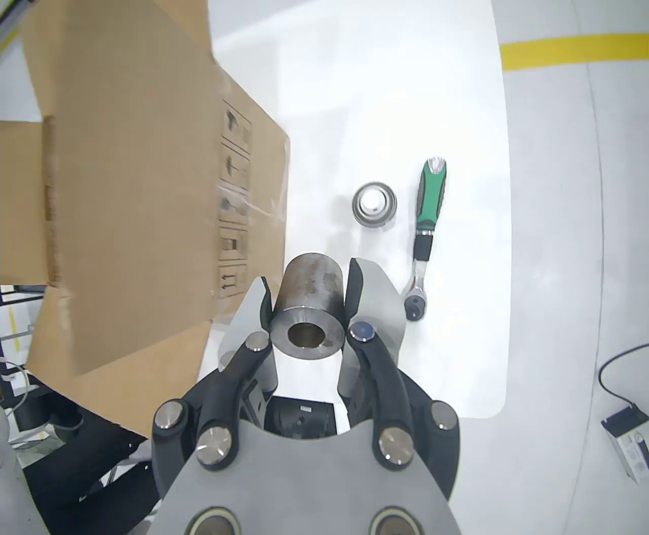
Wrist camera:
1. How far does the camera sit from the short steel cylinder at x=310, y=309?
10.4 centimetres
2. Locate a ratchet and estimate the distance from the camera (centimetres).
x=425, y=239, 30.1 centimetres
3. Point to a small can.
x=373, y=204
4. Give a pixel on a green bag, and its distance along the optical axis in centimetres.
green bag not visible
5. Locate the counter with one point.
x=355, y=101
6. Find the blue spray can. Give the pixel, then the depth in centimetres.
not in view
